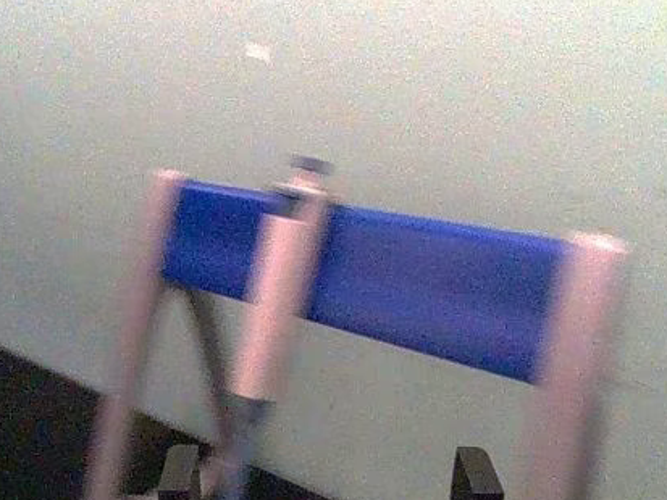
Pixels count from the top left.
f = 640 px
* **depth of pixel (255, 237) (cm):** 38.7
* **pixel (267, 486) depth value (cm):** 54.1
* **shallower of pixel (4, 181) and pixel (393, 194):** pixel (393, 194)
* **pixel (189, 258) distance from viewpoint (cm):** 41.2
* **dist pixel (4, 181) to pixel (588, 305) (cm):** 67.4
